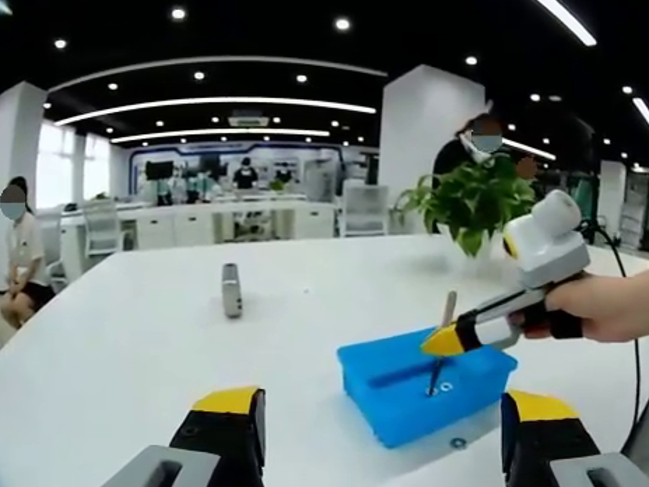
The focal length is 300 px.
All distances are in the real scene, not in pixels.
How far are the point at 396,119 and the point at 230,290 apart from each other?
11.567ft

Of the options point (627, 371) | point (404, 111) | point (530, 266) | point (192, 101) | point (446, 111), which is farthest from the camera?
point (192, 101)

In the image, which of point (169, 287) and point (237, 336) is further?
point (169, 287)

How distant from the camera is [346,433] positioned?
0.790 feet

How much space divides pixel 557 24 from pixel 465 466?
3095 mm

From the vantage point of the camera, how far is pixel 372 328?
458 millimetres

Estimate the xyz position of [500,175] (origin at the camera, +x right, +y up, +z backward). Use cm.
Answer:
(44.2, 18.0, -64.6)

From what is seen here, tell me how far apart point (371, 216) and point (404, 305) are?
2.404 metres

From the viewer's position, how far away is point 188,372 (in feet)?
1.078

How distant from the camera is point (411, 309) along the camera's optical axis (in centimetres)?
51.9

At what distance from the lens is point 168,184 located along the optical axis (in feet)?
16.419

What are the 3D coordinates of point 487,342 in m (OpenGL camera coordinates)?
(0.137, -0.086, -0.215)

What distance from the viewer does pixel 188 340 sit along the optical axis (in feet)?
1.340

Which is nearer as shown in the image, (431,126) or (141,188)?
(431,126)

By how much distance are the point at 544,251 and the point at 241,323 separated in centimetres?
44.6

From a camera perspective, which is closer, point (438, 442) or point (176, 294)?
point (438, 442)

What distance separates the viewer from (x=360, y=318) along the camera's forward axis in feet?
1.620

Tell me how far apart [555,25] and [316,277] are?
2.932 m

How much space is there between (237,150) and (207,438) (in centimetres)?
562.3

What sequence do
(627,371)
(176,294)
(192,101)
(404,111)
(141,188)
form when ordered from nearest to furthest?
(627,371)
(176,294)
(404,111)
(192,101)
(141,188)

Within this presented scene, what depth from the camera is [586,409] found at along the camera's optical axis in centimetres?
19.1

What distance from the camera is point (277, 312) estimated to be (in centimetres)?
51.8

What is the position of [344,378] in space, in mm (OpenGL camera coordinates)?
(17, -144, -292)
